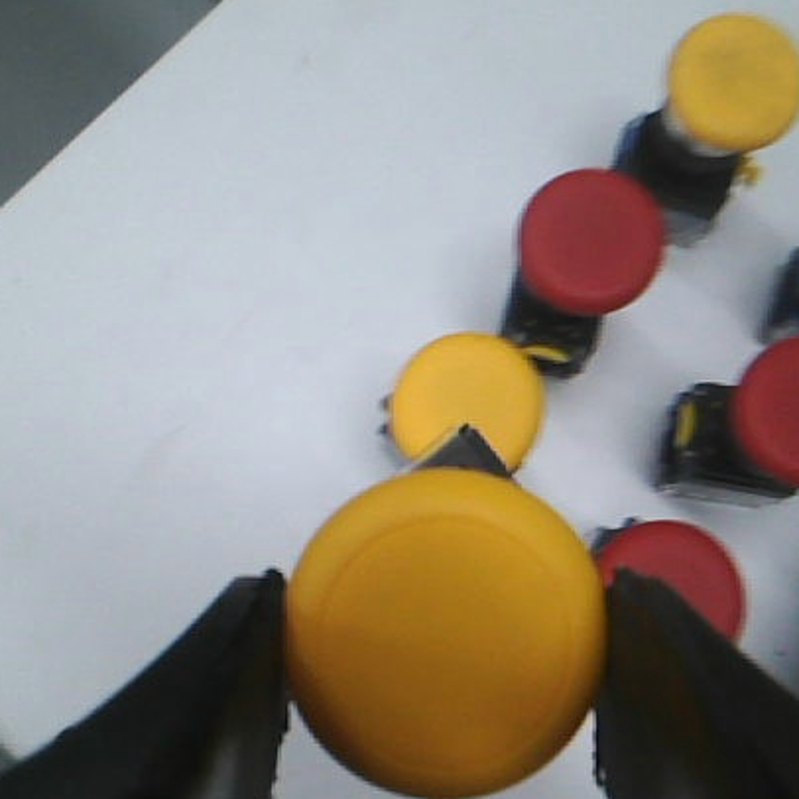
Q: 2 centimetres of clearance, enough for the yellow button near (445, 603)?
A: no
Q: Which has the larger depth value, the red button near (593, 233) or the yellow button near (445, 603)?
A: the red button
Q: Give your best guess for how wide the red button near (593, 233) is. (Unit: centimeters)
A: ~3.6 centimetres
